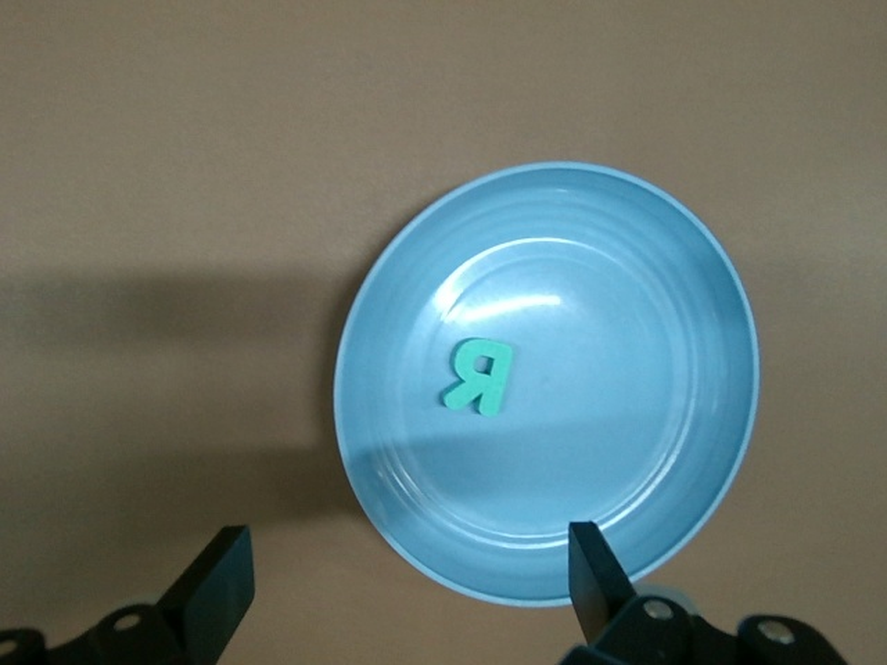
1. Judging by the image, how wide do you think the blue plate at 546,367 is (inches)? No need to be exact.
8 inches.
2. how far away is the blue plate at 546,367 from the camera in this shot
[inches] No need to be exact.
10 inches.
